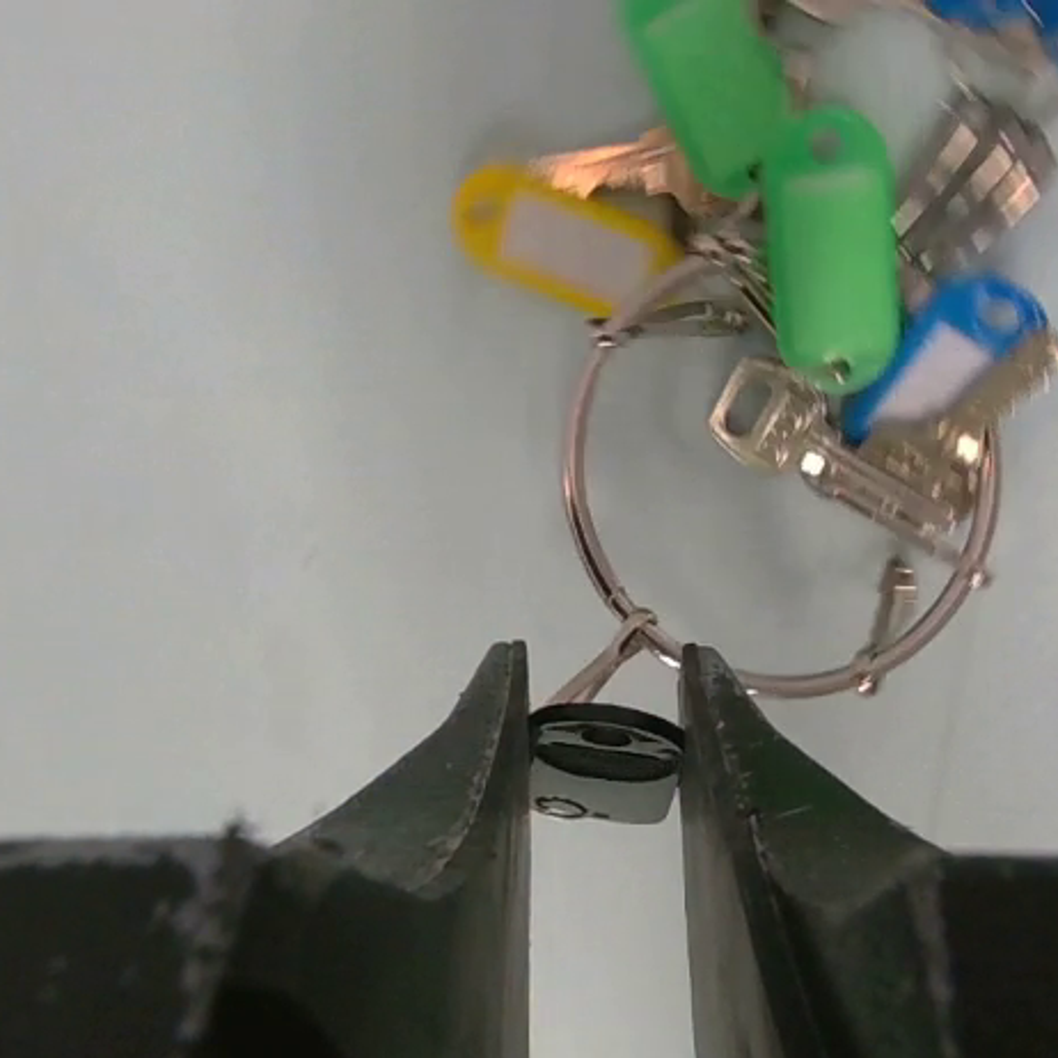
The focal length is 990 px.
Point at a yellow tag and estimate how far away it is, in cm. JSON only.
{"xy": [548, 239], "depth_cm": 19.9}
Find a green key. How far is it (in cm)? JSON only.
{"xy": [708, 58], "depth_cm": 17.8}
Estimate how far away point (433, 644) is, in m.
0.24
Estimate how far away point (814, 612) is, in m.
0.22
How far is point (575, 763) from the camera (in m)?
0.14
